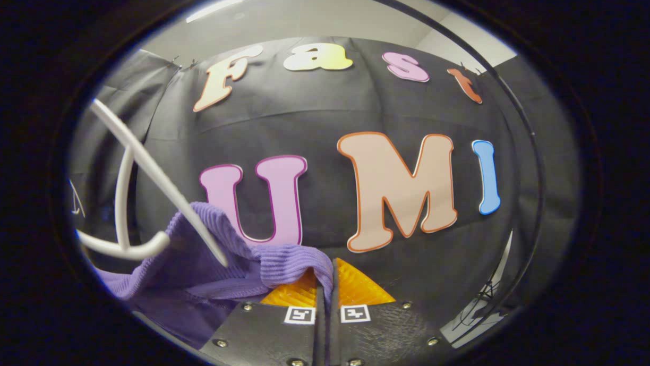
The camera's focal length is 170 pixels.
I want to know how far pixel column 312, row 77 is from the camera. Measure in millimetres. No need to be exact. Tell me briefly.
424 millimetres or so.
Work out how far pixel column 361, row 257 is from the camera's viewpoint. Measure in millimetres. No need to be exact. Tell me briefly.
Somewhere near 353 millimetres.
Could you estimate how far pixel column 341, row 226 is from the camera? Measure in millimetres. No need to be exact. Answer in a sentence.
It's about 358 millimetres away.
